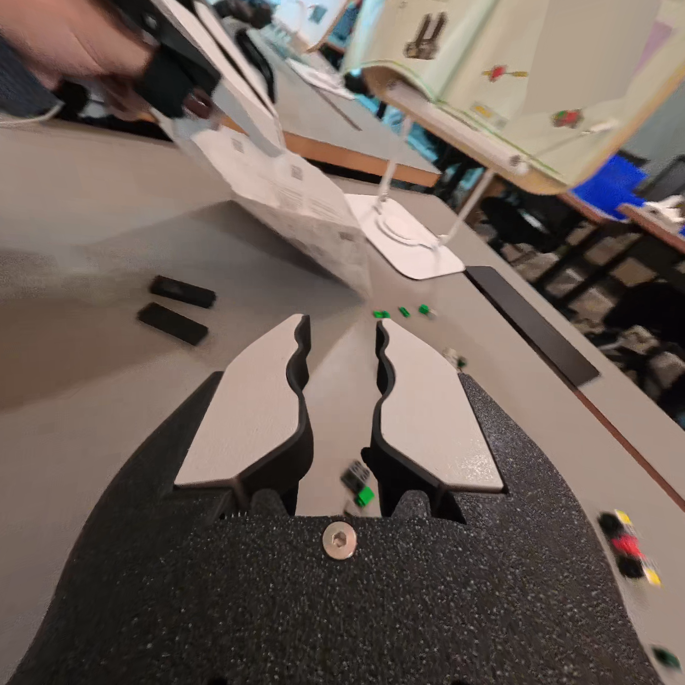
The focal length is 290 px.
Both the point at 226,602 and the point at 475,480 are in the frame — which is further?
the point at 475,480

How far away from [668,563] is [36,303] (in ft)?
1.839

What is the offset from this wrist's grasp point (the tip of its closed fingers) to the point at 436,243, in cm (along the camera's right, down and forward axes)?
(16.6, -16.6, 36.6)

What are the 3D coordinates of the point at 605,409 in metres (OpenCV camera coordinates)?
(0.351, 0.089, 0.383)

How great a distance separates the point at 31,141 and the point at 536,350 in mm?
672

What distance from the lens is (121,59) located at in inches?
6.35

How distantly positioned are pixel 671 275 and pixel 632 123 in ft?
4.335

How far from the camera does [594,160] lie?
0.318m

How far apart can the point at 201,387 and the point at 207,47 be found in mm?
205

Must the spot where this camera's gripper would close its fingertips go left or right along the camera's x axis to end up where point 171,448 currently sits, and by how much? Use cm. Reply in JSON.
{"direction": "left", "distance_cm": 4.1}

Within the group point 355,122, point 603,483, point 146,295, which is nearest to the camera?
point 146,295

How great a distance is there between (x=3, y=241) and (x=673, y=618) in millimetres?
603

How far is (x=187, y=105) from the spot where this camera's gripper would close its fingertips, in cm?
17.7

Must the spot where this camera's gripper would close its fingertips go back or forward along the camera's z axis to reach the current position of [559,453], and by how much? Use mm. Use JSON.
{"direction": "forward", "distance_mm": 155}

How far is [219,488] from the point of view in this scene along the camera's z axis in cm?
6.1

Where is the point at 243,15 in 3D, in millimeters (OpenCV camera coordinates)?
(-141, -466, 410)

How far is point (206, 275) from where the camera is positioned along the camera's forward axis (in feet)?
0.916

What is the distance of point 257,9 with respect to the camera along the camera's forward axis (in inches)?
16.07

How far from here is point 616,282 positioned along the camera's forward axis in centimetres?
304.5

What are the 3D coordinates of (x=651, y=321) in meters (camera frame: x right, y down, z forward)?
(1.462, -0.099, 1.357)

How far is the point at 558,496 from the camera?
0.198ft

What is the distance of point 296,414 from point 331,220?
171 millimetres

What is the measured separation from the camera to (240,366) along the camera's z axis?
0.095 m

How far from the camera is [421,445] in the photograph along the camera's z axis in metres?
0.071

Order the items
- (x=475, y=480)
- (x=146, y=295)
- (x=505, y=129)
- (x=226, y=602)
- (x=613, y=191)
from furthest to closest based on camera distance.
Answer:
1. (x=613, y=191)
2. (x=505, y=129)
3. (x=146, y=295)
4. (x=475, y=480)
5. (x=226, y=602)

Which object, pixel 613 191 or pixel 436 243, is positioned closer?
pixel 436 243
